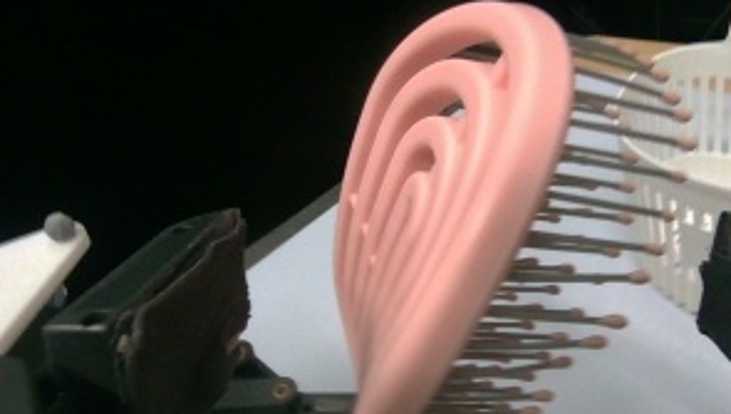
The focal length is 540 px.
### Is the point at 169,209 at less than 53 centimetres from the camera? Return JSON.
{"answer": false}

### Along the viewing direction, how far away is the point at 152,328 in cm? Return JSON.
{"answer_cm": 6.7}

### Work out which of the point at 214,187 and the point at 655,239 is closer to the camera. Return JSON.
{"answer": "point at 655,239"}

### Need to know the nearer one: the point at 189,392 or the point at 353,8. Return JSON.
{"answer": "point at 189,392"}

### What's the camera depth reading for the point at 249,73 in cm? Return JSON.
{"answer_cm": 119.0}

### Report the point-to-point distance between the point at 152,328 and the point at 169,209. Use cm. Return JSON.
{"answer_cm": 121.0}

